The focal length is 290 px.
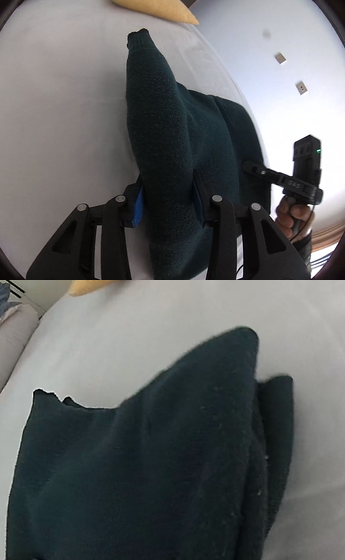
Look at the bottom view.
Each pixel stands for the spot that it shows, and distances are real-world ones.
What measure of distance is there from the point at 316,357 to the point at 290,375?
0.03 metres

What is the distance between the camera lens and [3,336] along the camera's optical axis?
112.7cm

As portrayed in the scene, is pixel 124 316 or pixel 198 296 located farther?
pixel 124 316

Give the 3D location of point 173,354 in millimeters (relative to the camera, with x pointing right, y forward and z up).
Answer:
(0, 341, 78)

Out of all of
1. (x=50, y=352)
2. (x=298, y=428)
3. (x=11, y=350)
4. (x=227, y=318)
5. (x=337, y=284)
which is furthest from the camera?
(x=11, y=350)

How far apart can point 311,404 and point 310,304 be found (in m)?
0.12

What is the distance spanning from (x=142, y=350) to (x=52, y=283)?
6.785 feet

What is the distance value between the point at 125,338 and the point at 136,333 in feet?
0.09

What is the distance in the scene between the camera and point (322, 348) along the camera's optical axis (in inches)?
8.01

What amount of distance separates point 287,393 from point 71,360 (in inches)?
20.81

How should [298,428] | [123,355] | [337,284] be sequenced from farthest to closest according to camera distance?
[123,355] > [337,284] > [298,428]

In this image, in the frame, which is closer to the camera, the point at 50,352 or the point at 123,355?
the point at 123,355

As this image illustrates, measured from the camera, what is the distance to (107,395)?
1.315 feet

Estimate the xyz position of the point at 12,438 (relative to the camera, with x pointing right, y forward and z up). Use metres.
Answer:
(-0.406, 0.666, -0.024)

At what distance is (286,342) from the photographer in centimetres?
23.2

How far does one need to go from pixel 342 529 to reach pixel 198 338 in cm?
25.3

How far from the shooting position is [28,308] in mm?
1259

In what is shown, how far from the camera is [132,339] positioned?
445 mm

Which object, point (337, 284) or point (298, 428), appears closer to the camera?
point (298, 428)

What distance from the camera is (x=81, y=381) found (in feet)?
1.64

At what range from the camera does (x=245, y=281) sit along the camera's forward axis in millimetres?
331

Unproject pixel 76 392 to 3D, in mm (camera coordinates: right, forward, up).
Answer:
(-167, 492, 54)

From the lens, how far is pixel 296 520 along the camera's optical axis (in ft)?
0.49
